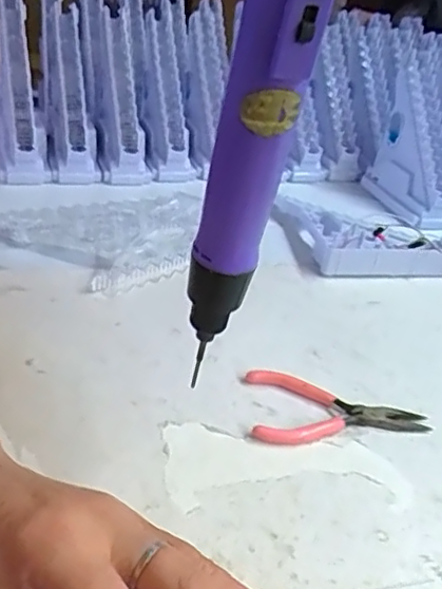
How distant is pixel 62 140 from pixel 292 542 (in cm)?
49.8

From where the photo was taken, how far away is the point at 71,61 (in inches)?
26.89

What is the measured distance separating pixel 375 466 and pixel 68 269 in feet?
0.960

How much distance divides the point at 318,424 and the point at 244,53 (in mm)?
238

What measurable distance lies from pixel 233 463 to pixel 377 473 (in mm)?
88

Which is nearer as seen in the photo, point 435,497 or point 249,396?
point 435,497

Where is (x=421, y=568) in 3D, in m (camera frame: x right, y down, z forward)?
(0.104, 0.142, 0.328)

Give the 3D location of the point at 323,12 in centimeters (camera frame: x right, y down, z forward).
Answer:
(3.7, -10.4, 23.8)

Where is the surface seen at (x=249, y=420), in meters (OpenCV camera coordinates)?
(0.018, 0.081, 0.402)

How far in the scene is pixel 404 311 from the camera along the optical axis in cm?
54.5

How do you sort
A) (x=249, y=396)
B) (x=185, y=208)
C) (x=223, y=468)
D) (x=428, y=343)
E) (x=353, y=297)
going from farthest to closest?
(x=185, y=208) → (x=353, y=297) → (x=428, y=343) → (x=249, y=396) → (x=223, y=468)

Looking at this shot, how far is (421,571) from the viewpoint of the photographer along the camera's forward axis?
326 millimetres

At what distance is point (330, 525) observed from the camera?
342mm

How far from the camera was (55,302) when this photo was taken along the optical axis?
48.5 centimetres

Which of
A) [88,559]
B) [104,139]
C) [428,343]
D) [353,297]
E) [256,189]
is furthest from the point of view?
[104,139]

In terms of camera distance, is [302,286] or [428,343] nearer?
[428,343]

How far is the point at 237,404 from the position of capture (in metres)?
0.414

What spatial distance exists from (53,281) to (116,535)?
0.320m

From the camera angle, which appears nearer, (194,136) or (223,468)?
(223,468)

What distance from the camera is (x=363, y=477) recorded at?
0.376m

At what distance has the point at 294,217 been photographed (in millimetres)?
659

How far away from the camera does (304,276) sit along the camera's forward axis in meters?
0.577

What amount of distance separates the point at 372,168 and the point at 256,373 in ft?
1.406
